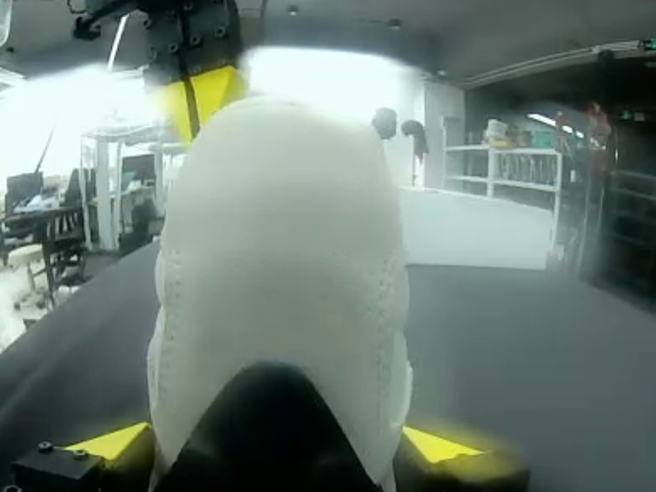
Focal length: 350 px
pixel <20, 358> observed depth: 16.1 cm
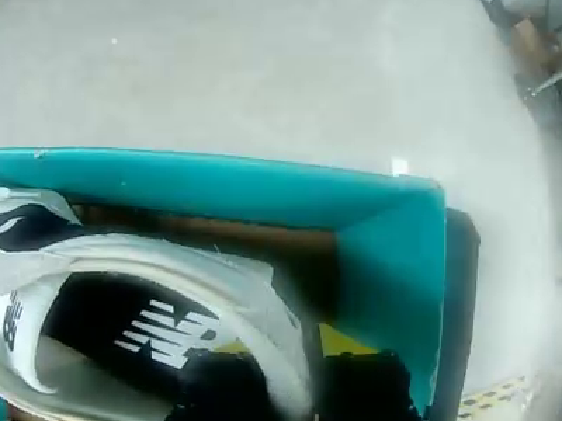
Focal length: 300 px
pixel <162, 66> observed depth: 107.1 cm
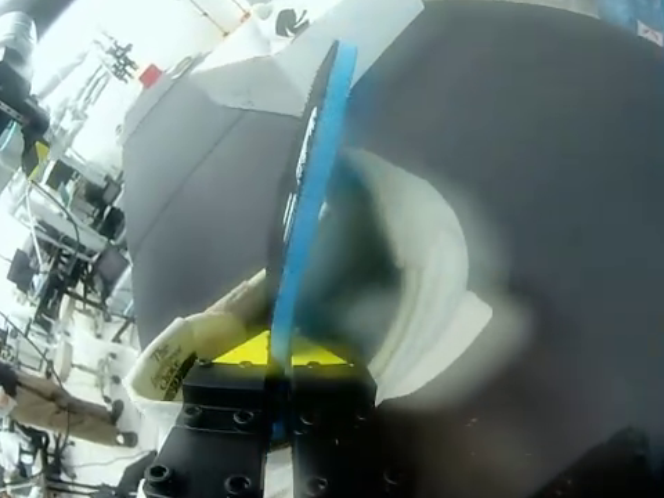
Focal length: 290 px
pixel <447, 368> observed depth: 15.3 cm
